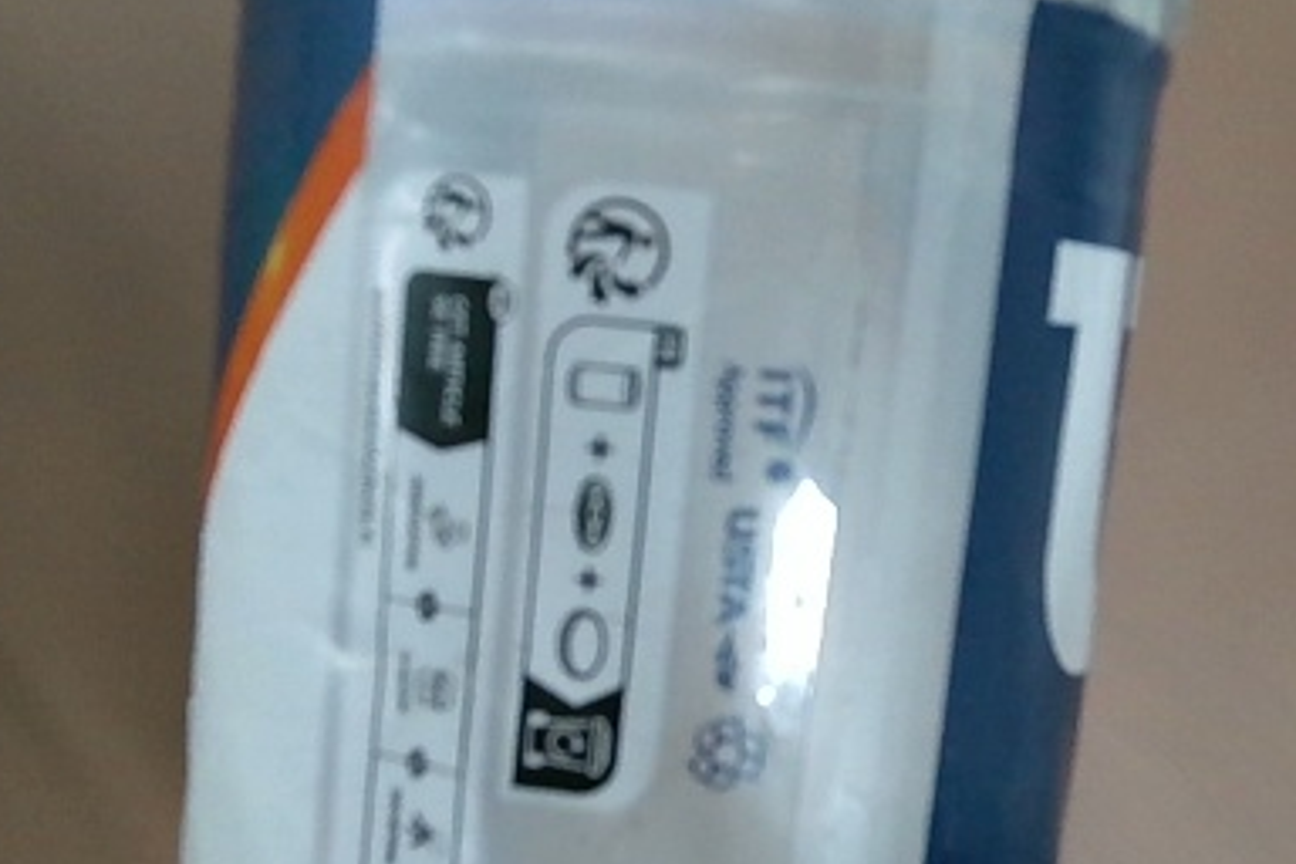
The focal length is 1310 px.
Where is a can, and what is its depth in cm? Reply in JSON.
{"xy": [686, 200], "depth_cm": 7.7}
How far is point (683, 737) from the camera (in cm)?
7.8
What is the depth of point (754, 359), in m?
0.08
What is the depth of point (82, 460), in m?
0.33
